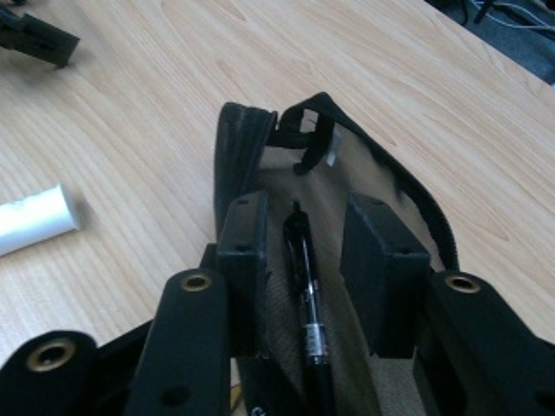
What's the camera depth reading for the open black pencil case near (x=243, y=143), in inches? 6.6 in
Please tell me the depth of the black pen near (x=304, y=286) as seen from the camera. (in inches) 7.8 in
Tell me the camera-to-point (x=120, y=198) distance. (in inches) 8.8 in
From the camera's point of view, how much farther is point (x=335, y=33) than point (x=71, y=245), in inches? 5.6 in
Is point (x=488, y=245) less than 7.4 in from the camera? Nope
